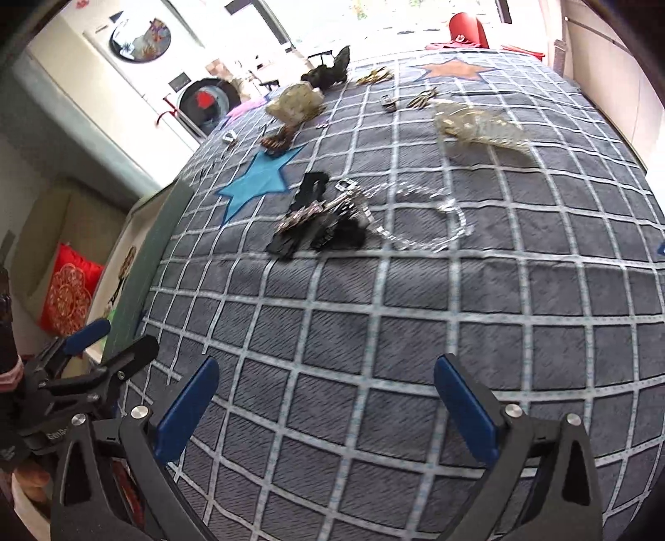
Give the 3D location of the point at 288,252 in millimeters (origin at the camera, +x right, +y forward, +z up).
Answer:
(-27, 186, 23)

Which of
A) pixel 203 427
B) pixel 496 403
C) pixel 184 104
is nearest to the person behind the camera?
pixel 496 403

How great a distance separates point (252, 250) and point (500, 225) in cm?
18.8

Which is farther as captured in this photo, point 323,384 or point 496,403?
point 323,384

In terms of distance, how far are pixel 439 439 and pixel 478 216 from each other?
0.13 meters

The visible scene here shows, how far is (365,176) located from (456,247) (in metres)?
0.10

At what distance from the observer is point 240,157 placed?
329mm

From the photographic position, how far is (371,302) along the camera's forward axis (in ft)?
0.47

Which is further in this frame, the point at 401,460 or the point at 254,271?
the point at 254,271

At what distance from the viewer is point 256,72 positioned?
1205 mm

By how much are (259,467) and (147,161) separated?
1.29 meters

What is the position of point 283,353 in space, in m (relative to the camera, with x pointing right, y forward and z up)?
(-0.026, 0.153, -0.042)

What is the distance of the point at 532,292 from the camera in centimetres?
10.5

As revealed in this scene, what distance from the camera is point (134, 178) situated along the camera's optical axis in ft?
2.61

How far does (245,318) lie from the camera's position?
0.586 ft

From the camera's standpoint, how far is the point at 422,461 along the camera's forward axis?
0.310 feet

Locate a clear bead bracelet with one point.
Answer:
(432, 217)

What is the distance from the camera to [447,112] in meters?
0.17
